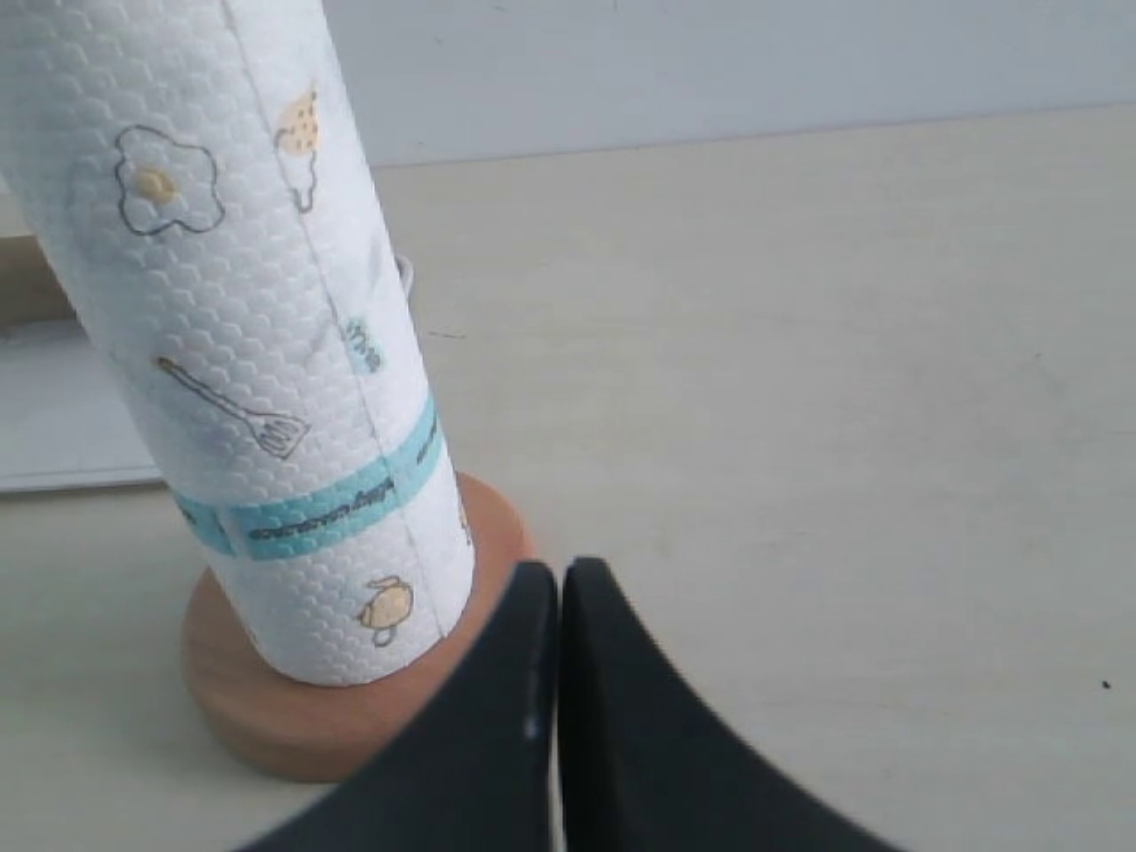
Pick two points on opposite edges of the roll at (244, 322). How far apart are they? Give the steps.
True size ≈ 6.7 cm
Edge pixels: (107, 365), (399, 275)
Size in pixels = √((399 − 107)² + (365 − 275)²) = 306 px
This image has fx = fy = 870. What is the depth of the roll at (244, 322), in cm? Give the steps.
Distance from the camera = focal length × true size / size in pixels = 870 × 6.7 / 306 = 19.0 cm
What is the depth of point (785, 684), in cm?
28.8
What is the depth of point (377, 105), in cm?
65.9
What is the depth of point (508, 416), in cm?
41.9
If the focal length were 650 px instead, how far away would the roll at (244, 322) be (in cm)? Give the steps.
Distance from the camera = focal length × true size / size in pixels = 650 × 6.7 / 306 = 14.2 cm
